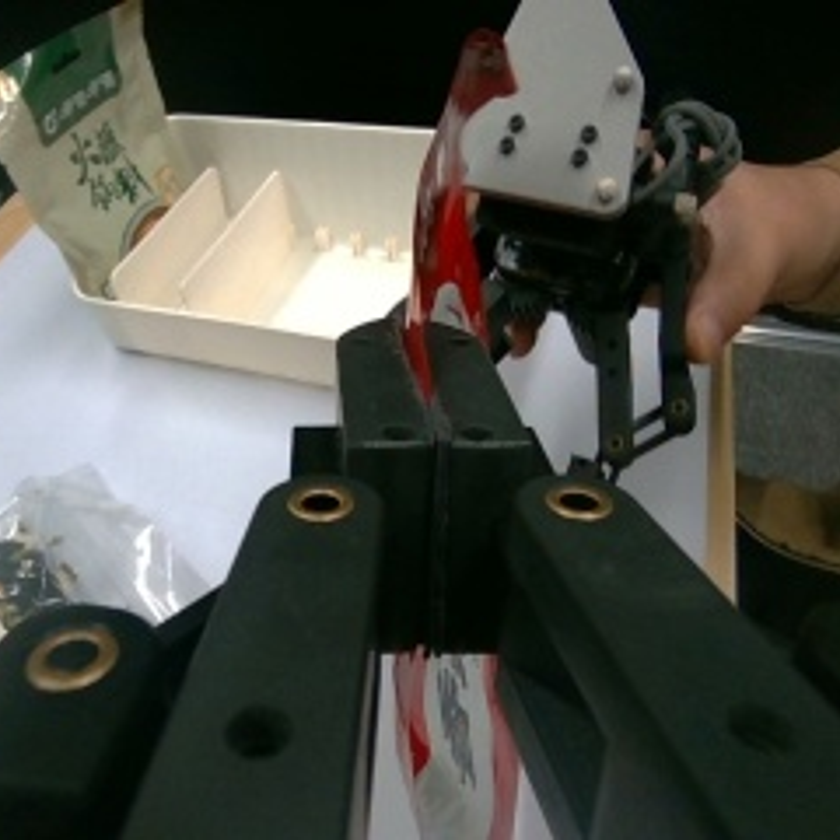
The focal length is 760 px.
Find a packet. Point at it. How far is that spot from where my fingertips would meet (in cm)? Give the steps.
Where the fingertips would meet: at (386, 388), depth ≈ 10.8 cm
Packet: at (68, 113), depth ≈ 42.7 cm
Forward = object depth - fingertip depth = 42.7 - 10.8 = 31.9 cm
Right of the fingertips ≈ -16.6 cm
Down from the fingertips ≈ -16.9 cm
Straight-line distance = √(forward² + right² + down²) = √(31.9² + (-16.6)² + (-16.9)²) = 39.7 cm
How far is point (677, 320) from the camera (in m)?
0.246
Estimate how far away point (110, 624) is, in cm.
6.5
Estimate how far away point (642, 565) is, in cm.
6.9
